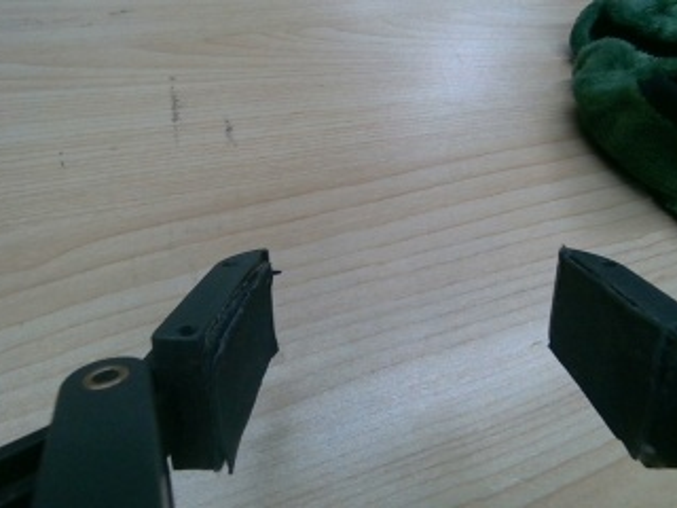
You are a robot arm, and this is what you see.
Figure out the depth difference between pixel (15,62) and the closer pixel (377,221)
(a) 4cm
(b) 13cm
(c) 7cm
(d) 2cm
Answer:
(a) 4cm
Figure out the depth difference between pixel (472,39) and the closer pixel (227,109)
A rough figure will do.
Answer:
4cm
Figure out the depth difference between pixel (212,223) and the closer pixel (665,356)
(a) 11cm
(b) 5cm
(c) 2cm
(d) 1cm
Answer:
(a) 11cm
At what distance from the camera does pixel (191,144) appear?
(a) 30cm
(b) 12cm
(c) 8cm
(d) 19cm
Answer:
(d) 19cm
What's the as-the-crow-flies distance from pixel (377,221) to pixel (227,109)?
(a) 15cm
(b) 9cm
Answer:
(b) 9cm
